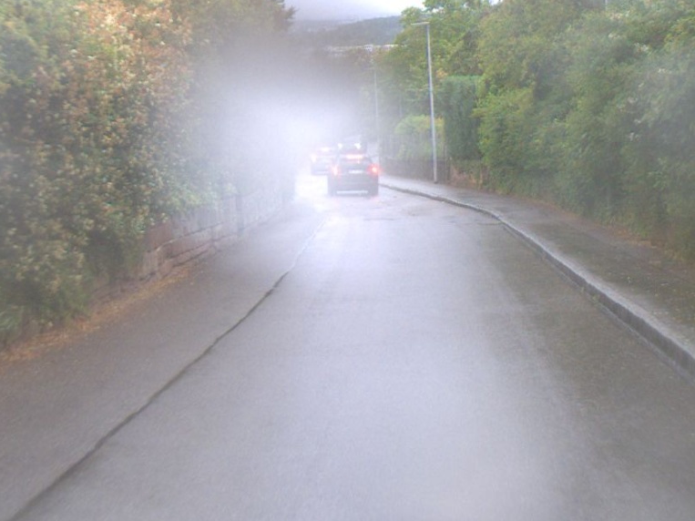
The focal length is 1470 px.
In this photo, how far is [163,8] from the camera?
1653 cm

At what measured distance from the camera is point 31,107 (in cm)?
1123

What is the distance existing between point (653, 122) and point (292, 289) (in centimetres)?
499

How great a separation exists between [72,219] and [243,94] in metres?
13.5

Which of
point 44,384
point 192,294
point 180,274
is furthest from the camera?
point 180,274

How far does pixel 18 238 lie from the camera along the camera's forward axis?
11668 mm

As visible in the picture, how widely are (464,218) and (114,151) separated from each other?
2540 centimetres

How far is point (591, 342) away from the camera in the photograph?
42.6ft

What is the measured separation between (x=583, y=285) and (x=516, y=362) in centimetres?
648

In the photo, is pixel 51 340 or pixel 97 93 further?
pixel 51 340

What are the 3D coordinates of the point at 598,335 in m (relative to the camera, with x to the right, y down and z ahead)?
(2.30, 0.66, 13.42)

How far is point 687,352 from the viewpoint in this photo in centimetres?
1125

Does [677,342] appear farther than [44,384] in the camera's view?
Yes

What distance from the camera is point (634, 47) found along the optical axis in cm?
1997

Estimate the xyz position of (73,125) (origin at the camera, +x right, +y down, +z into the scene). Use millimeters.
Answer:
(-2156, -1023, 11770)

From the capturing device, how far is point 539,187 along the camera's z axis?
38.9 metres

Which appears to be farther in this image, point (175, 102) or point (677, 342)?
point (175, 102)

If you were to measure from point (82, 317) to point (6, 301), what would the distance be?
8.83 feet

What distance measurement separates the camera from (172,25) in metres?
16.6

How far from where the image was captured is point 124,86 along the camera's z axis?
13296 millimetres

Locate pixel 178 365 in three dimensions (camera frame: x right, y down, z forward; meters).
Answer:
(-1.34, 0.79, 11.91)

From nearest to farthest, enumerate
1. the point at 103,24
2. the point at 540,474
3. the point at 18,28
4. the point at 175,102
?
the point at 540,474
the point at 18,28
the point at 103,24
the point at 175,102

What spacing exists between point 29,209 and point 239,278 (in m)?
8.44
